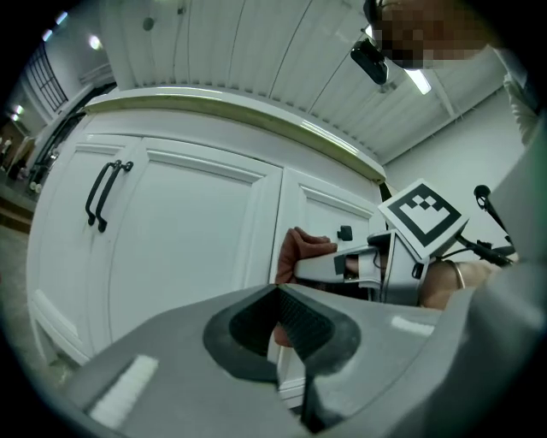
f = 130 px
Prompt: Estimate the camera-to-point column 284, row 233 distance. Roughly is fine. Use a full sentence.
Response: The estimated depth of point column 284, row 233 from the camera is 8 inches.

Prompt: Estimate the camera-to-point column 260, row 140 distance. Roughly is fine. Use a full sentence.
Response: The estimated depth of point column 260, row 140 from the camera is 10 inches.

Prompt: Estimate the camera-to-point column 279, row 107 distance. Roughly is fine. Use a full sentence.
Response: The estimated depth of point column 279, row 107 from the camera is 68 inches.

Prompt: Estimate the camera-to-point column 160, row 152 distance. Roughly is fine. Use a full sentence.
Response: The estimated depth of point column 160, row 152 from the camera is 7 inches.

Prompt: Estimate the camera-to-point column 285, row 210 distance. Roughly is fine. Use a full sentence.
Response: The estimated depth of point column 285, row 210 from the camera is 8 inches.

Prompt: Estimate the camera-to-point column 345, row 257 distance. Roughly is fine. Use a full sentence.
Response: The estimated depth of point column 345, row 257 from the camera is 5 inches.

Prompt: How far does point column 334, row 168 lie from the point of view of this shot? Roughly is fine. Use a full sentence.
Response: The z-distance from the camera to point column 334, row 168 is 12 inches.

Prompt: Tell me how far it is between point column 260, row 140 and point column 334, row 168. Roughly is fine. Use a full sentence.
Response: The estimated distance from point column 334, row 168 to point column 260, row 140 is 8 inches.

